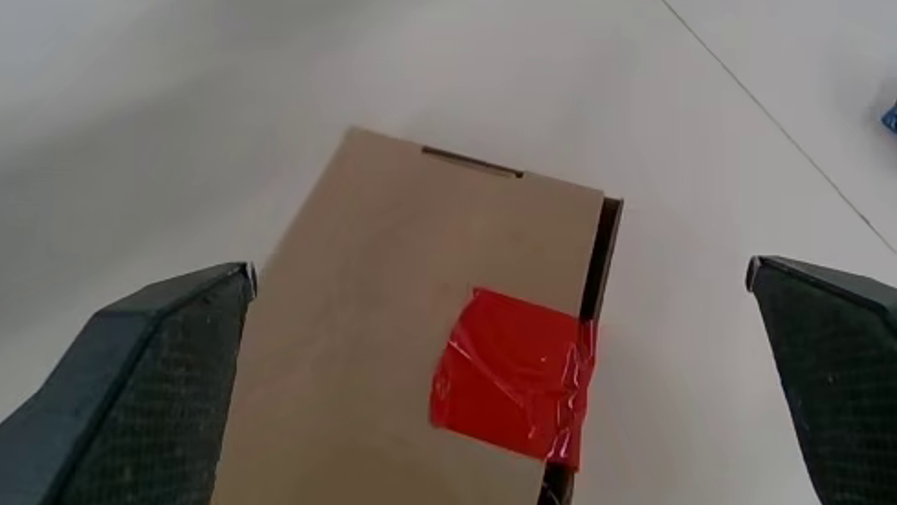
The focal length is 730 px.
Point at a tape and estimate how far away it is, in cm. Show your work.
Position in the image: (514, 375)
Opposite edges: (442, 353), (588, 397)
Apparent size = sqrt((588 - 442)**2 + (397 - 353)**2) = 152 px
True size ~ 3.9 cm
Depth = focal length * true size / apparent size = 730 * 3.9 / 152 = 18.7 cm
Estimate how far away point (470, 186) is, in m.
0.230
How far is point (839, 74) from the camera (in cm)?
39.0
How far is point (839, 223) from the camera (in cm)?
31.6
